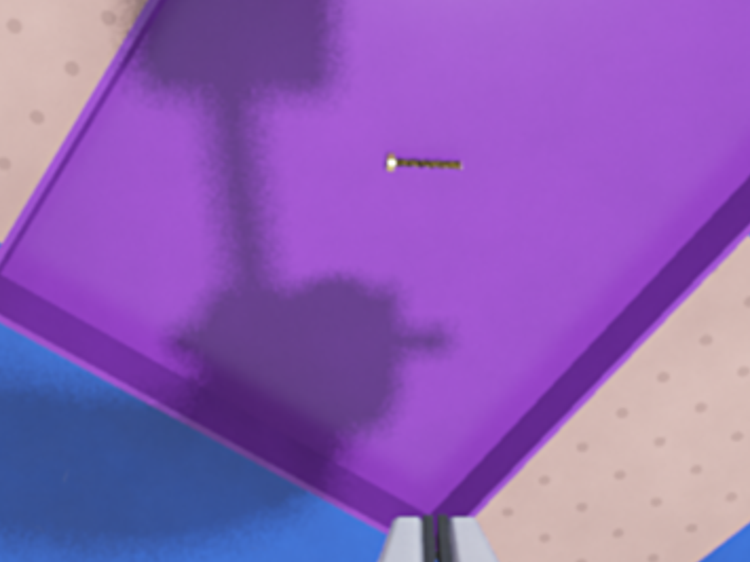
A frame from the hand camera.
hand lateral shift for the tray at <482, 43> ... right 2.9 cm
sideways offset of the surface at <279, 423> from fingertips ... left 5.7 cm
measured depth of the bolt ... 34.2 cm
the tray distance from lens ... 32.8 cm
